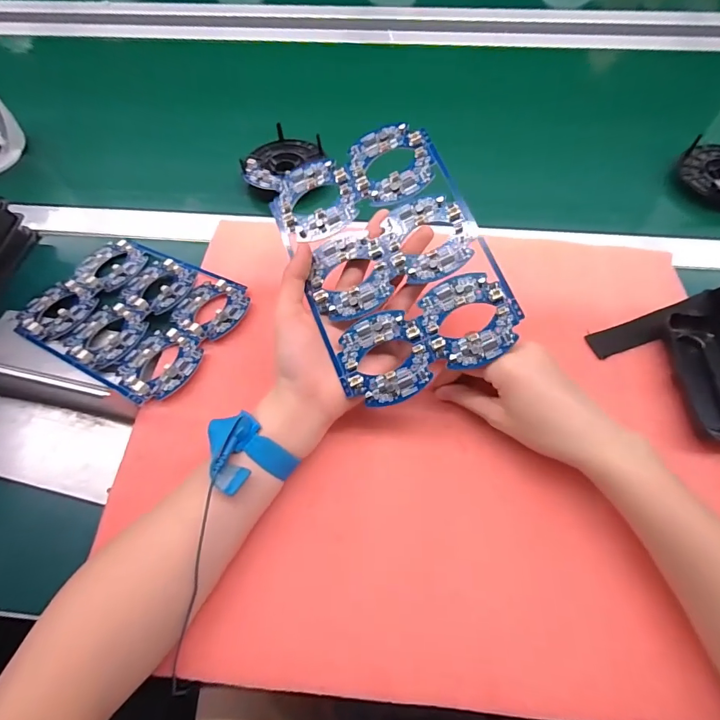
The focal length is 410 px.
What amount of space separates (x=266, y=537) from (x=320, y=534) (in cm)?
3.7

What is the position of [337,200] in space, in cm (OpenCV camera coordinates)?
(-1.8, -12.8, 32.3)

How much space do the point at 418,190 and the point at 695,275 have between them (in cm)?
30.0

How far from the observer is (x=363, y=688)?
0.893ft

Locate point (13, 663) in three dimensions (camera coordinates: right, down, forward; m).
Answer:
(-0.189, 0.165, 0.243)

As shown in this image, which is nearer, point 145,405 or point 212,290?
point 145,405

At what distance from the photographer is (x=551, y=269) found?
15.77 inches

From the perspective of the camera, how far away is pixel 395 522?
30.8cm

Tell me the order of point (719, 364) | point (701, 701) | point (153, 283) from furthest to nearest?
point (153, 283) → point (719, 364) → point (701, 701)

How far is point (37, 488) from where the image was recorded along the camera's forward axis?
1.124ft

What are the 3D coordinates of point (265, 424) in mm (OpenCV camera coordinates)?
(-66, 45, 295)

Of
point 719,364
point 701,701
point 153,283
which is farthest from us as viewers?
point 153,283

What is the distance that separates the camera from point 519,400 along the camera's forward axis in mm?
287

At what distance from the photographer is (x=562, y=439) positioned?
10.98 inches

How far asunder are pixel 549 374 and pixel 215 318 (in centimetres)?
28.3

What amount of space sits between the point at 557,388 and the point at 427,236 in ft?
0.471

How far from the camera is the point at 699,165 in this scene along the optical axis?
459 mm

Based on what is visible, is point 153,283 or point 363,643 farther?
point 153,283

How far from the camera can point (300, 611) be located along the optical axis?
0.288m

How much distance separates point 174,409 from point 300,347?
0.126 m

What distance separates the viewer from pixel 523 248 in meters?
0.414

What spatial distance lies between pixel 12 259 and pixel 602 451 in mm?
582

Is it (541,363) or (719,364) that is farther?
(719,364)
